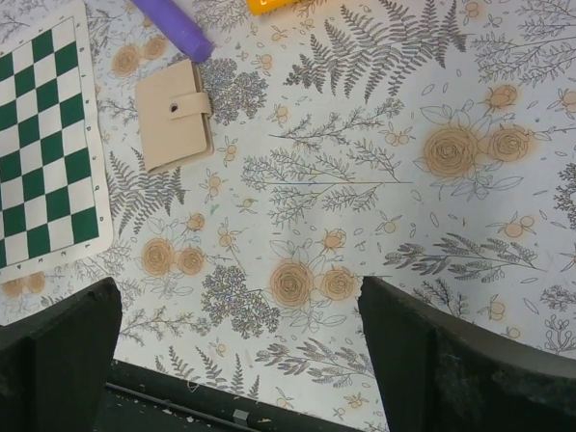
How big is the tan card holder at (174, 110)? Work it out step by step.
Physical size ≈ 10.4 cm
Edges: (163, 69), (183, 163)
Apparent size = √((183 − 163)² + (163 − 69)²) = 96 px
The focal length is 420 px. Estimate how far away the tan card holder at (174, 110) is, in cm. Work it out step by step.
Distance = focal length × physical size / apparent size = 420 × 10.4 / 96 = 45.5 cm
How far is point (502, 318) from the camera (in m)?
0.307
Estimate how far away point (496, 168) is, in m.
0.320
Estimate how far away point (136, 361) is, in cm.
42.8
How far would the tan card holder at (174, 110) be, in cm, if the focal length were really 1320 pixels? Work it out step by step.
Distance = focal length × physical size / apparent size = 1320 × 10.4 / 96 = 143.0 cm
